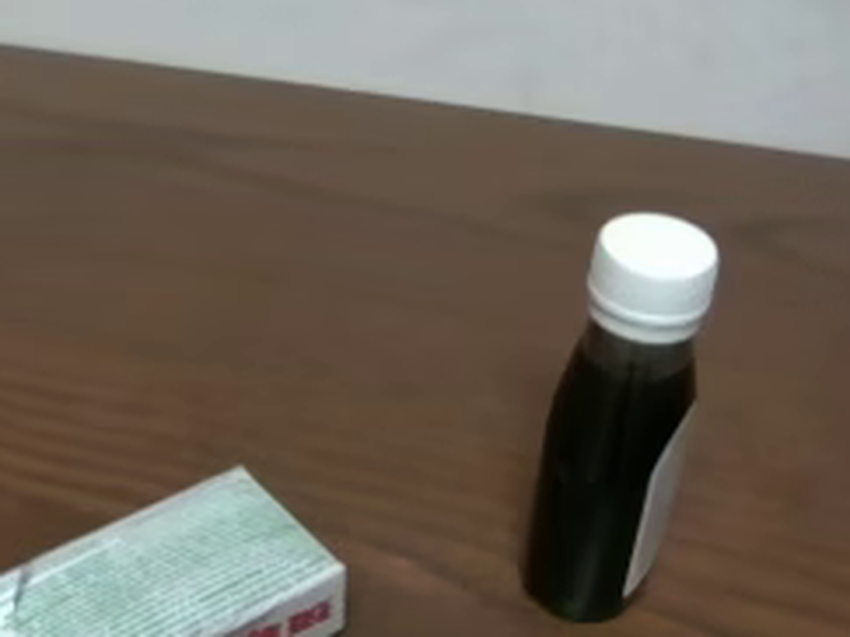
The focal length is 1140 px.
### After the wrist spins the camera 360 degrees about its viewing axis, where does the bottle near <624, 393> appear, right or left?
right

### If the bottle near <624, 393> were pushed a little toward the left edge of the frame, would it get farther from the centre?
no

